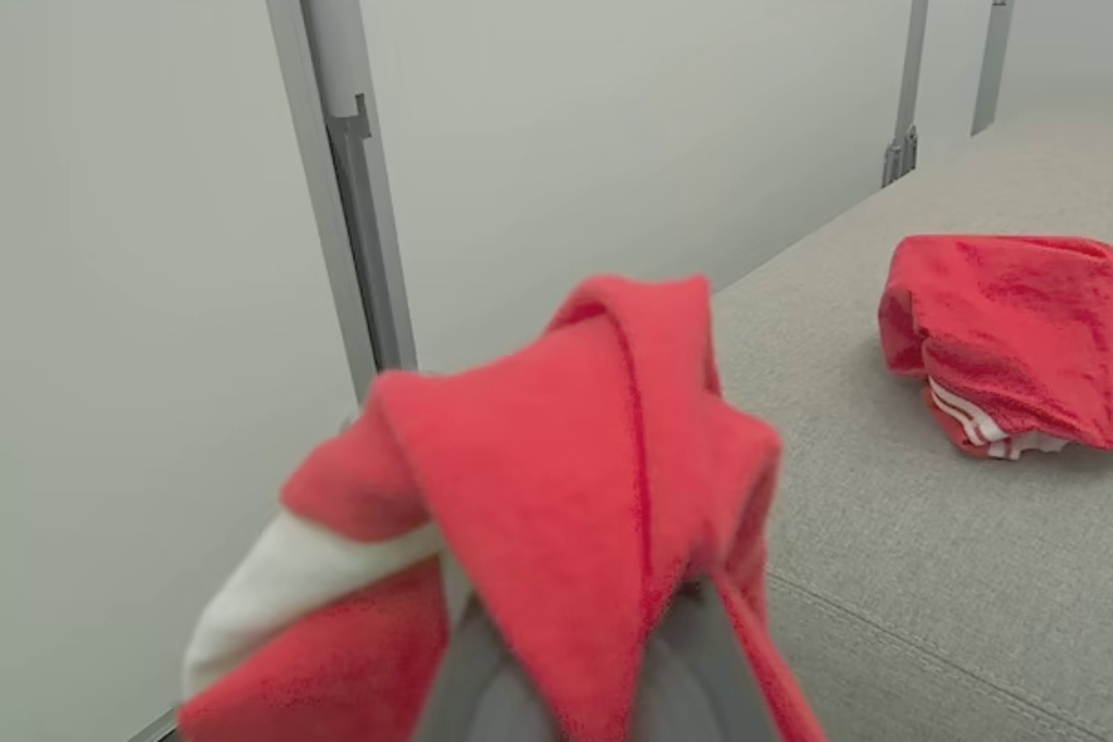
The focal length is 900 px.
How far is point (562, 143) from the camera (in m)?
0.897
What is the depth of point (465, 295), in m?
0.860
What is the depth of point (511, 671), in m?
0.073
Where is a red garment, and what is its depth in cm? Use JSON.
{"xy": [1024, 330], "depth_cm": 46.9}
